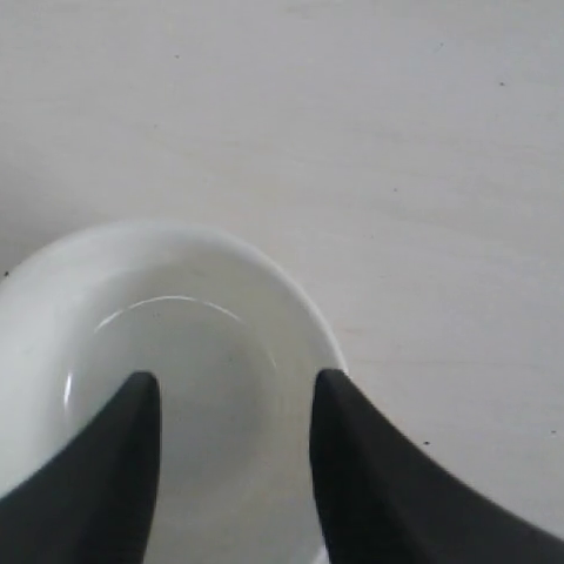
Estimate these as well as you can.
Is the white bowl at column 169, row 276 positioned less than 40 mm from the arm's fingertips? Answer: No
